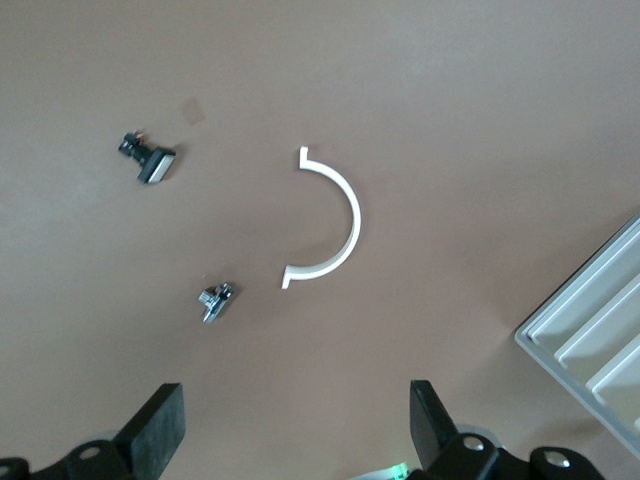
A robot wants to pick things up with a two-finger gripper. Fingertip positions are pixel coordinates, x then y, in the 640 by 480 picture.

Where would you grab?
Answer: [[196, 287], [228, 309]]

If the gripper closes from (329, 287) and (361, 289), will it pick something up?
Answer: No

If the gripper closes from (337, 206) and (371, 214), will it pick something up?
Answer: Yes

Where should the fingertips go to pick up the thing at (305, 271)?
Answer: [[343, 225], [365, 228]]

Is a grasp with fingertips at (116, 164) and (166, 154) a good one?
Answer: No

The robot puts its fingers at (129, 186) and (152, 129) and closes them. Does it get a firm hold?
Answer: Yes

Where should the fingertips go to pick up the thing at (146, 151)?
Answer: [[134, 181], [154, 138]]

